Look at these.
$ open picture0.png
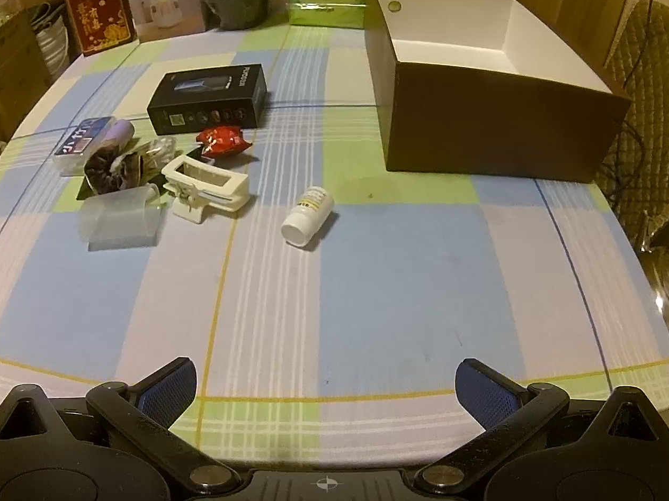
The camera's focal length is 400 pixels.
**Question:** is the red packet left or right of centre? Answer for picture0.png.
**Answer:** left

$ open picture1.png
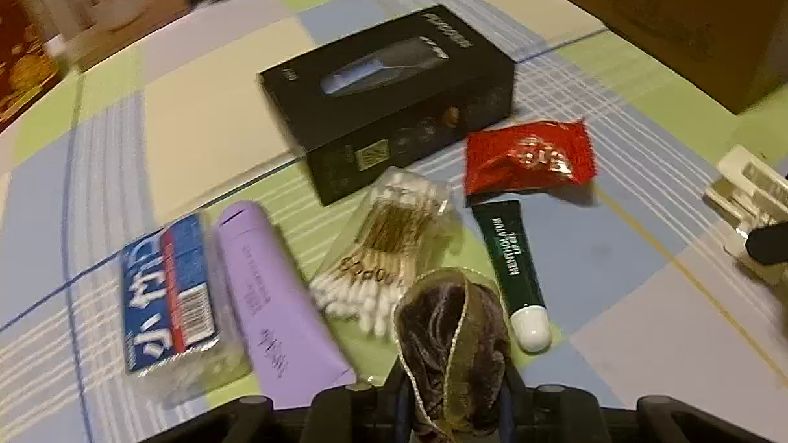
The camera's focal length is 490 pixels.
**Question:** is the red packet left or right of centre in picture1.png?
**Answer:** right

